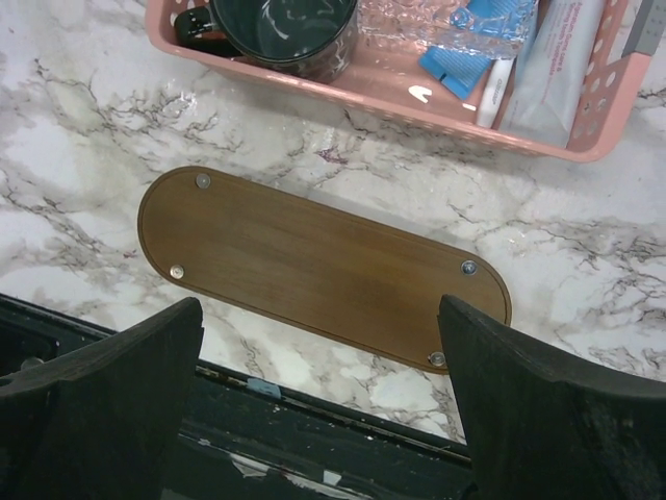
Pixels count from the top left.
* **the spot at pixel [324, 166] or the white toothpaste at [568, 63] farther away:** the spot at pixel [324, 166]
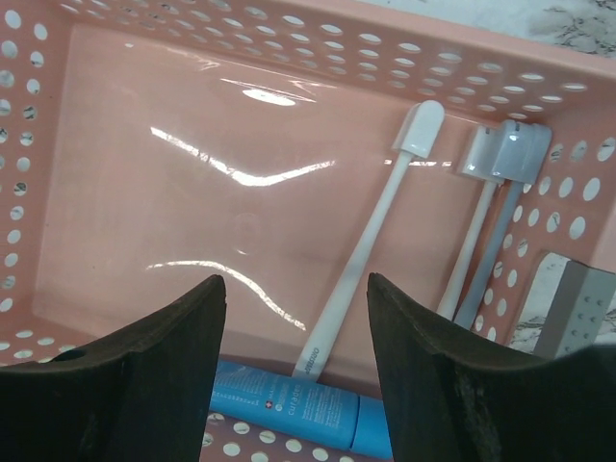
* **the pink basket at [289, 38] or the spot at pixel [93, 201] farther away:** the spot at pixel [93, 201]
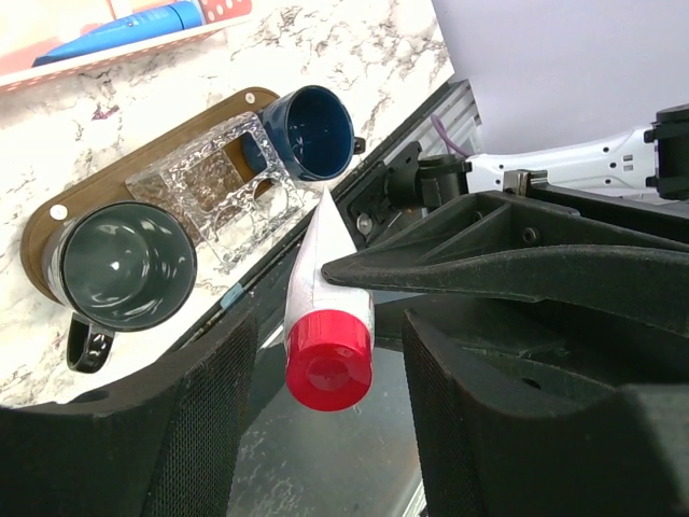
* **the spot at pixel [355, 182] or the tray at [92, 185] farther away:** the spot at pixel [355, 182]
